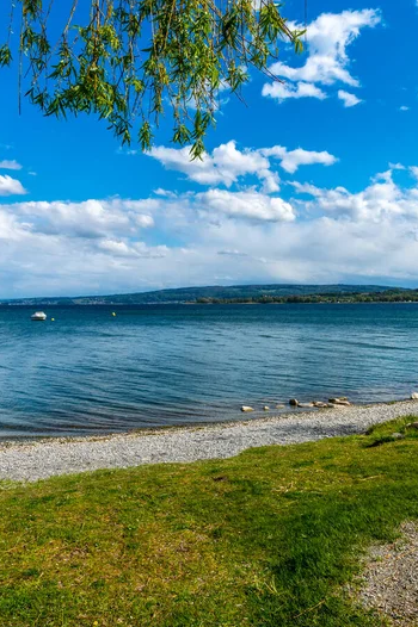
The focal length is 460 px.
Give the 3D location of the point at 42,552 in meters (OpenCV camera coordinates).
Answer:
(-2.48, 3.56, 6.80)

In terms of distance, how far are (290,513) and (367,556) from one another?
5.53 feet

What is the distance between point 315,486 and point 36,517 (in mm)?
5416

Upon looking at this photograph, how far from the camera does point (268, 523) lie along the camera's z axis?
753 cm

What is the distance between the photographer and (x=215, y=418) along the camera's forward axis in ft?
88.7

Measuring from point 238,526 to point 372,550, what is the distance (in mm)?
2083

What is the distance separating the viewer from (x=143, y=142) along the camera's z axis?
5.79 metres

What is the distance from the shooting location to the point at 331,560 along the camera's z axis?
6279mm

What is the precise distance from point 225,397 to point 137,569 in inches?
1022

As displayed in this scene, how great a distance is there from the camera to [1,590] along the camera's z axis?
575 centimetres

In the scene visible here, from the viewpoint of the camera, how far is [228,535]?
7243mm

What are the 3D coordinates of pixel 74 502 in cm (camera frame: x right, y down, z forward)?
(-264, 372, 899)

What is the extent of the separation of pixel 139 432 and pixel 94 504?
52.0 feet

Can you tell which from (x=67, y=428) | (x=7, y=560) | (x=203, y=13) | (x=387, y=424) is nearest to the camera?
(x=203, y=13)

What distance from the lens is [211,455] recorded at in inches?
675

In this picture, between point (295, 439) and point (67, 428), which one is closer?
point (295, 439)

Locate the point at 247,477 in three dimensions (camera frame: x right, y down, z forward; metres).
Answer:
(0.86, 3.65, 10.22)

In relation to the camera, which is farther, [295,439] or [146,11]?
[295,439]

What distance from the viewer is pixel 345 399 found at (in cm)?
3108

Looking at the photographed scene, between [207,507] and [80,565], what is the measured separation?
2722 millimetres

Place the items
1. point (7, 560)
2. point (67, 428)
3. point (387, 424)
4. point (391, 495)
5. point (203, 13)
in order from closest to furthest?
point (203, 13) < point (7, 560) < point (391, 495) < point (387, 424) < point (67, 428)

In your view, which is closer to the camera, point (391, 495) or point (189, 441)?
point (391, 495)

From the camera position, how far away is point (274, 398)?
31814mm
